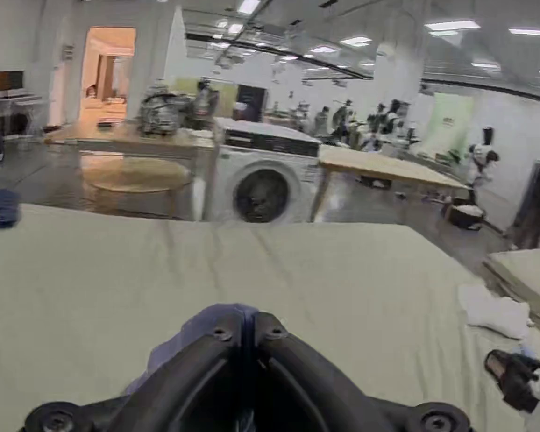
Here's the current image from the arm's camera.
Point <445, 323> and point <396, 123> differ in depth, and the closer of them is point <445, 323>.
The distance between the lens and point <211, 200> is 1.45 m.
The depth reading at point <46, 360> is 0.31 m.
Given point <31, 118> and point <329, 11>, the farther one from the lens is point <329, 11>.
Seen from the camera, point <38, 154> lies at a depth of 2.75 m.
